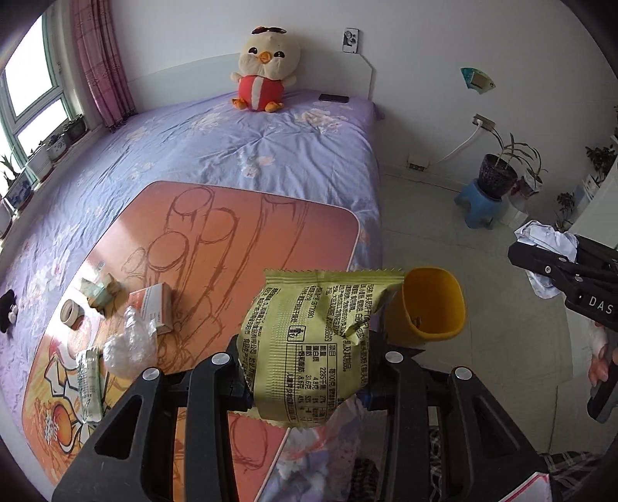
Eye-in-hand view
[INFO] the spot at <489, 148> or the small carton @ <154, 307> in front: the small carton @ <154, 307>
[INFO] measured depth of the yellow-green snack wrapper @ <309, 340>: 7.3cm
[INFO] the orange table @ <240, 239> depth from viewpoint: 25.5cm
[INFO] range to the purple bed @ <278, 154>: 80.8cm
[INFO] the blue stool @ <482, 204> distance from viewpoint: 112.6cm
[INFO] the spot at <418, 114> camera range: 110.7cm
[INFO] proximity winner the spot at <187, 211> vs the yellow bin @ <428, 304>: the spot at <187, 211>
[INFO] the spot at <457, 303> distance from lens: 60.7cm
